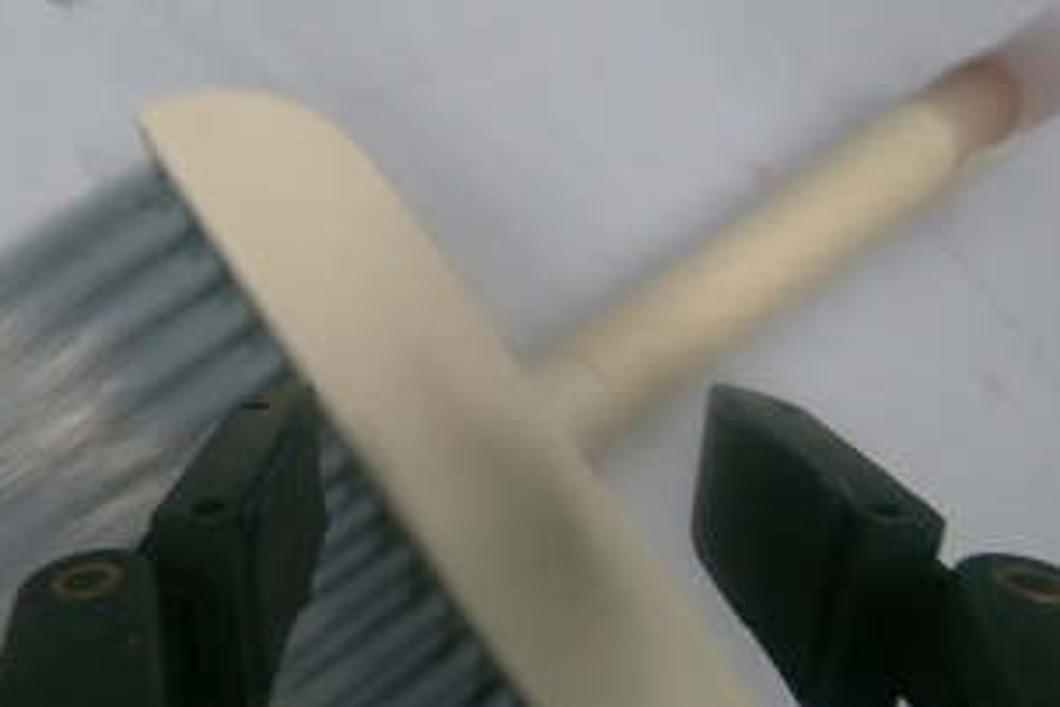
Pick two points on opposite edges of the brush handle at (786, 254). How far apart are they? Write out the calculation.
True size ≈ 2.2 cm
Edge pixels: (756, 212), (811, 288)
Size in pixels = √((811 − 756)² + (288 − 212)²) = 94 px
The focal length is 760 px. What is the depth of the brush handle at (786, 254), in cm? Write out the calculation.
Distance from the camera = focal length × true size / size in pixels = 760 × 2.2 / 94 = 17.8 cm
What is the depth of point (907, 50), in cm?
20.2
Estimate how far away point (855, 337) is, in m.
0.180
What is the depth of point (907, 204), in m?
0.189
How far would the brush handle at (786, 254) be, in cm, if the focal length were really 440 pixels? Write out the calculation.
Distance from the camera = focal length × true size / size in pixels = 440 × 2.2 / 94 = 10.3 cm
